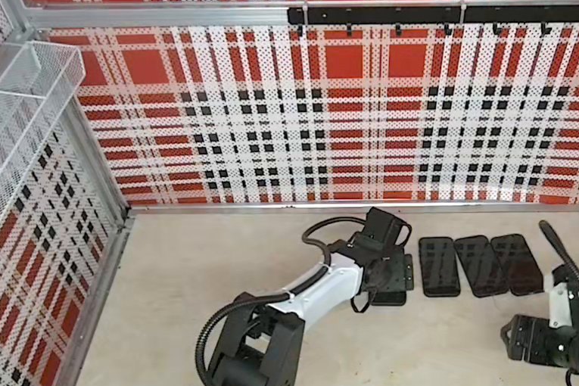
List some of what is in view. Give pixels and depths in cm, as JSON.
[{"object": "white-edged phone", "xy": [517, 260], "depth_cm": 115.7}, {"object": "black phone case", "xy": [438, 254], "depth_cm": 113.1}, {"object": "black phone case", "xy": [479, 259], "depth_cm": 112.1}]
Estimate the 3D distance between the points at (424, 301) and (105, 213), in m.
0.73
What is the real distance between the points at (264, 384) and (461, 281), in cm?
56.1
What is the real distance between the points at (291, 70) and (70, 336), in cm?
66.7
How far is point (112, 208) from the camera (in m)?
1.23
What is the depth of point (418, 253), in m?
1.15
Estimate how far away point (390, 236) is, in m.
0.90
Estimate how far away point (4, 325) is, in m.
0.88
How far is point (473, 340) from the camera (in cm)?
106.9
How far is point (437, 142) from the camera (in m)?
1.18
